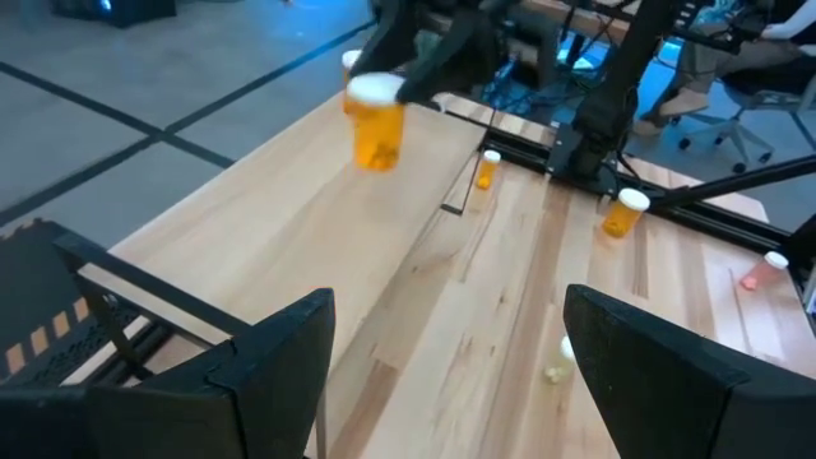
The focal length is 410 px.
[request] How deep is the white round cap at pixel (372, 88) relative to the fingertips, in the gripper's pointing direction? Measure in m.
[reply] 0.225
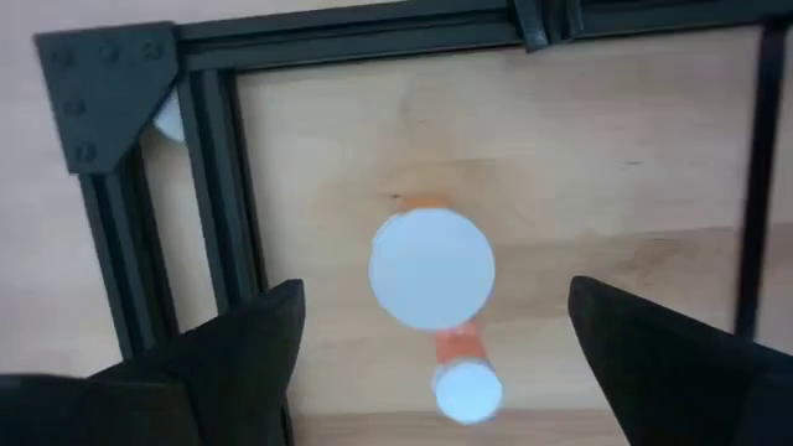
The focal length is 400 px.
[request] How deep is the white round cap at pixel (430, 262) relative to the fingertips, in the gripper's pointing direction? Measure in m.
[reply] 0.031
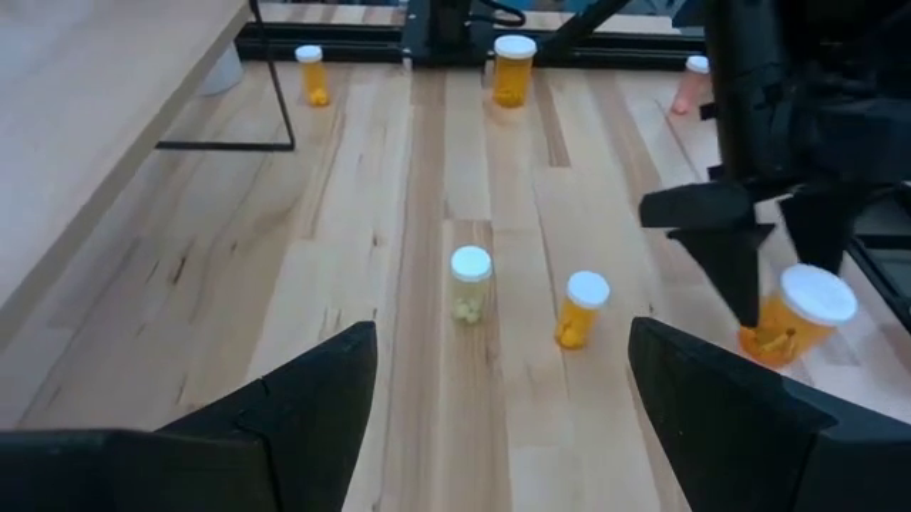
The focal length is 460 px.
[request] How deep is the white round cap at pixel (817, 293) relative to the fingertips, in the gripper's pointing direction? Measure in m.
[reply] 0.170
